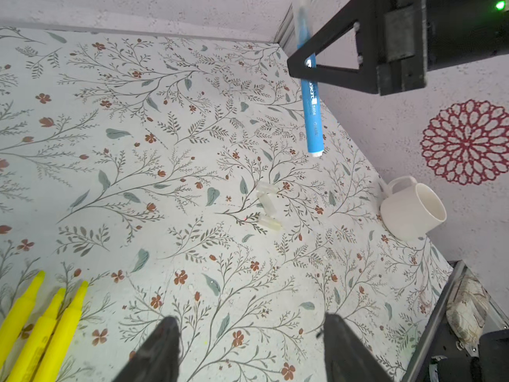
[request] What is the distance between the camera and the white mug?
[reply] Around 50.8 centimetres.
[request] teleop here, will the white mug fit between the pads at 31 centimetres open? Write 1 for yes and 0 for no.
[reply] 1
[request] How much distance separates the camera from the blue pen?
[reply] Around 22.7 centimetres.
